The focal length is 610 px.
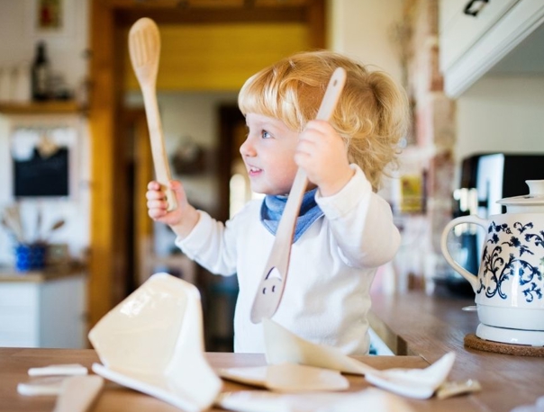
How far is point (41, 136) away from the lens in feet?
10.1

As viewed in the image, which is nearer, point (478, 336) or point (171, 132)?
point (478, 336)

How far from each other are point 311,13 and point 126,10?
3.04ft

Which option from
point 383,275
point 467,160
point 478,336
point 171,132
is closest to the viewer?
point 478,336

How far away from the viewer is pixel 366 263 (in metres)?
0.79

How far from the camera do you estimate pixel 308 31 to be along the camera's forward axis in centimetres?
302

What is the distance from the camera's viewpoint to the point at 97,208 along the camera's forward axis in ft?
9.96

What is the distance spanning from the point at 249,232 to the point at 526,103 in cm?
83

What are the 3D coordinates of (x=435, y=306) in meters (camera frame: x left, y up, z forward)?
(-0.36, -0.22, 1.33)

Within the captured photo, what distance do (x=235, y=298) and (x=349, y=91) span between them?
4.00 meters

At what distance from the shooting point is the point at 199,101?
5.66m

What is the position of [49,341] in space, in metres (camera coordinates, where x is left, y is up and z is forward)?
(0.96, -0.58, 2.63)

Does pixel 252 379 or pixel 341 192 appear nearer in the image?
pixel 252 379

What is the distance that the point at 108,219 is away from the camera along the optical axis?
9.95 feet

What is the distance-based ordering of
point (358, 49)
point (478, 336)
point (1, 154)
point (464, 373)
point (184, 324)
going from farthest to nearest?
1. point (1, 154)
2. point (358, 49)
3. point (478, 336)
4. point (464, 373)
5. point (184, 324)

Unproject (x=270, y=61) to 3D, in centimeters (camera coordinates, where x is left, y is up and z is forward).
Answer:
(1, 85, 358)

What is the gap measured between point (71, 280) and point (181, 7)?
141cm

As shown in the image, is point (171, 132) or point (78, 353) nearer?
point (78, 353)

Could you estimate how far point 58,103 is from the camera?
2.97m

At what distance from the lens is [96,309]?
299 centimetres

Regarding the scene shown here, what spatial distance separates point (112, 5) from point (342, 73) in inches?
106

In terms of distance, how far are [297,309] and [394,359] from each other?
26cm

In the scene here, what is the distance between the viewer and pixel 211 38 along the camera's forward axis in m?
3.62
